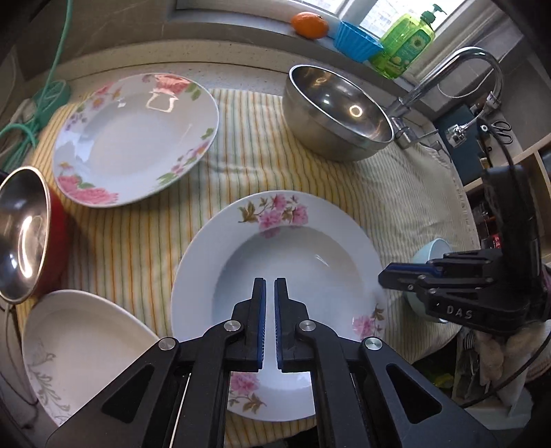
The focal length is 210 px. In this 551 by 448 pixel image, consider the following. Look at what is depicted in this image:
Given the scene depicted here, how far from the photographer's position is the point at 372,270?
20.0 cm

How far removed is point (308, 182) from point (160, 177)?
0.148 m

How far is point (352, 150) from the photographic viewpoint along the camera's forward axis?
19.6 centimetres

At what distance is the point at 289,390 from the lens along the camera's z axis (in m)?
0.136

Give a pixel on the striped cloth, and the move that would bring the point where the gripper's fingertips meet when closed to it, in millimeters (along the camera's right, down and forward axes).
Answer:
(131, 248), offset (-118, -18, 19)

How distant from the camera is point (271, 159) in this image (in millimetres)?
220

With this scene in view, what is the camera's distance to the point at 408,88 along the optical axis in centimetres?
42.4

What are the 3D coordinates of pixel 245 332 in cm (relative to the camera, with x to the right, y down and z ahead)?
(-1.0, 3.9, 7.3)

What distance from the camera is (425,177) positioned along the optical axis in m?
0.351

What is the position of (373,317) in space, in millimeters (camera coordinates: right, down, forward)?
(101, 89, 181)

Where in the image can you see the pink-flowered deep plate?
(276, 276)

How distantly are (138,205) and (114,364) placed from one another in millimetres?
143

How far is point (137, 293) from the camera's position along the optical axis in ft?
0.466

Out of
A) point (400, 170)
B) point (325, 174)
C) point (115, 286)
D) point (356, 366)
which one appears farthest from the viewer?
point (400, 170)

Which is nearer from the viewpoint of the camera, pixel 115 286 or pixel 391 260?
pixel 115 286

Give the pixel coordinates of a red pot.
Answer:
(31, 234)

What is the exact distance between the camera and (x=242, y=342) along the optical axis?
6.8 centimetres

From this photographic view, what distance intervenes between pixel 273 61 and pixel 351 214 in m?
0.335

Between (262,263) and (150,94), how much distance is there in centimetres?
22.8

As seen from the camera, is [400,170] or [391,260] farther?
[400,170]
